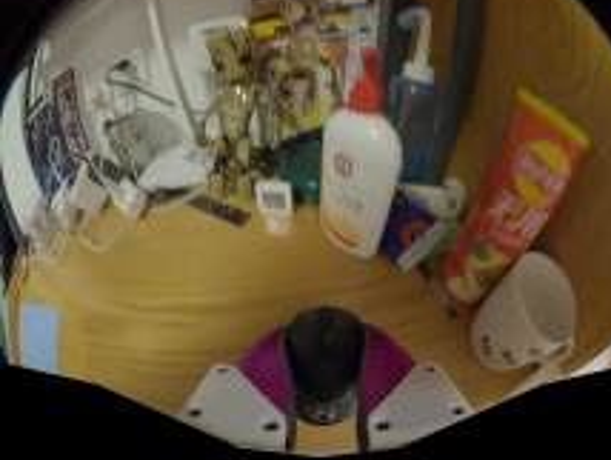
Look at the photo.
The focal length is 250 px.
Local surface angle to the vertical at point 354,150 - 6 deg
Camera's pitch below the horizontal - 47 deg
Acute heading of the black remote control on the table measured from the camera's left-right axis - 27 deg
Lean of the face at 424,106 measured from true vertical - 6 deg
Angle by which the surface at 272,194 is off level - 84 deg
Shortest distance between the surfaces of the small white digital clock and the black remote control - 1.3 cm
